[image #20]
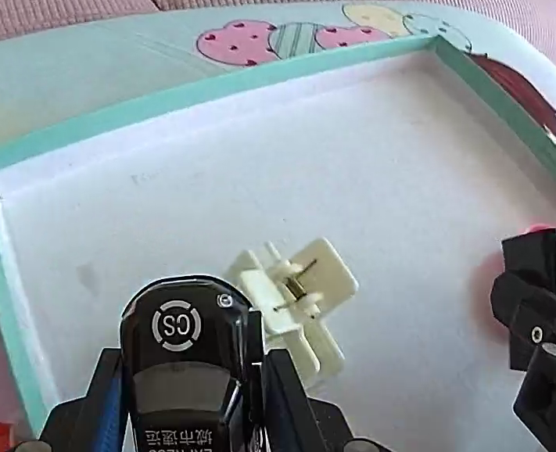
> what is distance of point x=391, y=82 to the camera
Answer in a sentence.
The estimated depth of point x=391, y=82 from the camera is 29.5 cm.
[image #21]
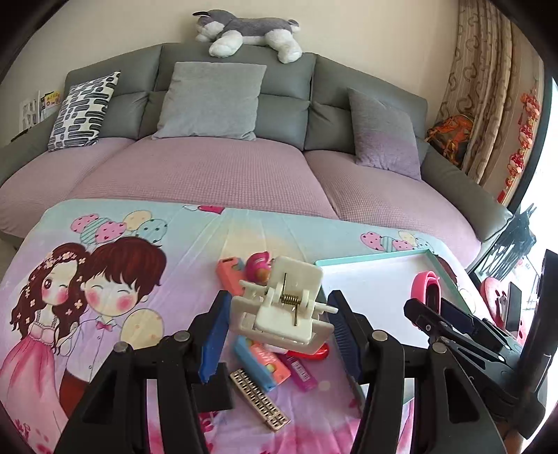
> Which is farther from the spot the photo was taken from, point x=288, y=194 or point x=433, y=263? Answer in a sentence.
Between point x=288, y=194 and point x=433, y=263, the greater distance from the camera belongs to point x=288, y=194.
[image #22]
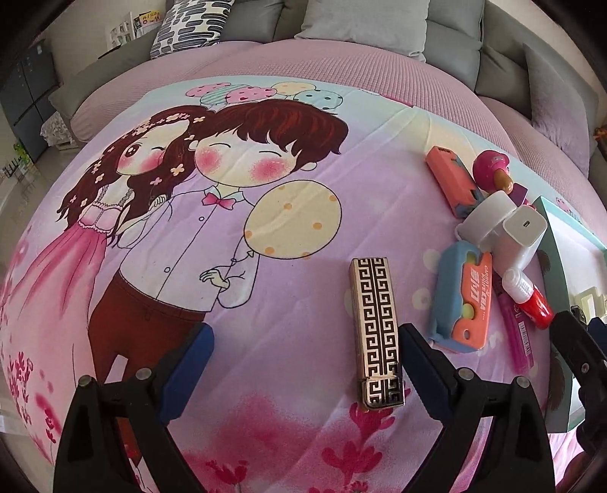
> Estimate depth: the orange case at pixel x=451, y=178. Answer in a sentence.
Seen from the camera, the orange case at pixel x=451, y=178 lies at a depth of 15.2 cm.
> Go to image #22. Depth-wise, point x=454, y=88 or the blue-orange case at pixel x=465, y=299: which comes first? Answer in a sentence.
Comparing point x=454, y=88 and the blue-orange case at pixel x=465, y=299, the smaller distance from the camera belongs to the blue-orange case at pixel x=465, y=299.
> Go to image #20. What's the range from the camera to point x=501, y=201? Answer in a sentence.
Point x=501, y=201 has a depth from the camera of 25.4 cm.
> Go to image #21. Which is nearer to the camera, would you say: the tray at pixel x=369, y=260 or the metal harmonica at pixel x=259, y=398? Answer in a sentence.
When the tray at pixel x=369, y=260 and the metal harmonica at pixel x=259, y=398 are compared by distance to the camera, the closer is the metal harmonica.
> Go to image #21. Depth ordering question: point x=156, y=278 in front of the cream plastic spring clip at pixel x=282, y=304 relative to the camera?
Nope
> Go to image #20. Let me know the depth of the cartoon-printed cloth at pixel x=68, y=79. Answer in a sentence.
Relative to the camera, the cartoon-printed cloth at pixel x=68, y=79 sits at a depth of 25.8 cm.
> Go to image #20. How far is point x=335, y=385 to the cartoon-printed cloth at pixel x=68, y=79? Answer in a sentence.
The 3D distance between point x=335, y=385 and the cartoon-printed cloth at pixel x=68, y=79 comes to 22.4 cm.
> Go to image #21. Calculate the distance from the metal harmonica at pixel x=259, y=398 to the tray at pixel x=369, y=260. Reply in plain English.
Straight-line distance, the metal harmonica at pixel x=259, y=398 to the tray at pixel x=369, y=260: 27.1 cm.
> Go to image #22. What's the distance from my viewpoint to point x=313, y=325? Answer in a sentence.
In camera coordinates, point x=313, y=325 has a depth of 11.9 cm.
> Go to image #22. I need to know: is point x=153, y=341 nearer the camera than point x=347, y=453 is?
Nope
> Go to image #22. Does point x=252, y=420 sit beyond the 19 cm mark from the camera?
Nope
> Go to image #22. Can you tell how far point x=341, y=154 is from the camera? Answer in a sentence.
The range from the camera to point x=341, y=154 is 17.5 cm.
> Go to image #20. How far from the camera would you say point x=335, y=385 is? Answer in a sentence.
From the lens, point x=335, y=385 is about 17.9 cm away.
